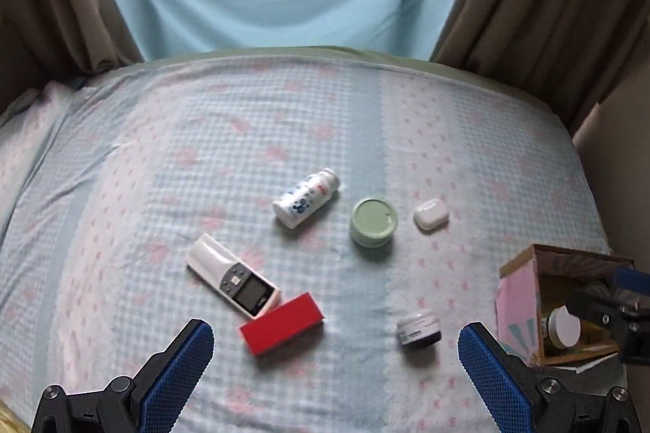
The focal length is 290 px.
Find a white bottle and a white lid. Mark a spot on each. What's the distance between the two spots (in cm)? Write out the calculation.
White bottle: at (317, 189), depth ≈ 43.2 cm
White lid: at (564, 327), depth ≈ 34.0 cm
Offset across the image ≈ 44.3 cm
Depth offset = 43.2 - 34.0 = 9.2 cm
Straight-line distance = sqrt(offset across the image^2 + depth offset^2) = sqrt(44.3^2 + 9.2^2) = 45.2 cm
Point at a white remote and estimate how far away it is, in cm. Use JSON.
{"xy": [246, 289], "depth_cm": 38.7}
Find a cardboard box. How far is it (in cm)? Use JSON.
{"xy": [562, 272], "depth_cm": 41.0}
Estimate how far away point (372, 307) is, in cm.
40.7
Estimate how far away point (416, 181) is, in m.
0.497
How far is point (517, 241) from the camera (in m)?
0.461
